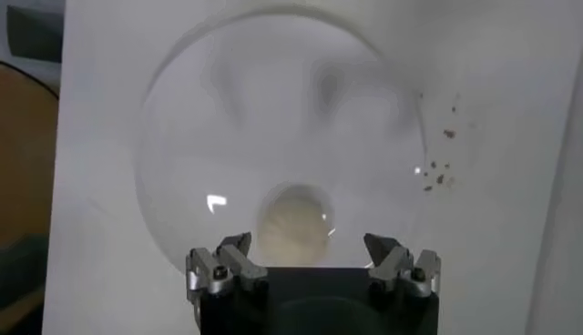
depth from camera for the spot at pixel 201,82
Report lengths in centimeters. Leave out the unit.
31.7
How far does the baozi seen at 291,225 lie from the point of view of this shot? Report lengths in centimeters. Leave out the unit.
35.5
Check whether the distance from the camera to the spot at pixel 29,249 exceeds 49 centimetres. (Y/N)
Y
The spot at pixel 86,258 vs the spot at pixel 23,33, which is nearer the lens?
spot at pixel 86,258
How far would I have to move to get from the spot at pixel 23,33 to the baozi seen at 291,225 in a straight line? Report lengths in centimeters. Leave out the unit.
95.3
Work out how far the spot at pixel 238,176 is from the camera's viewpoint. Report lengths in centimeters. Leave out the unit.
34.3
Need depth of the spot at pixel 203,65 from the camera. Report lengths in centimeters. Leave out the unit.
31.3
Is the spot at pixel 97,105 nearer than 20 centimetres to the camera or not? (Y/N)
N
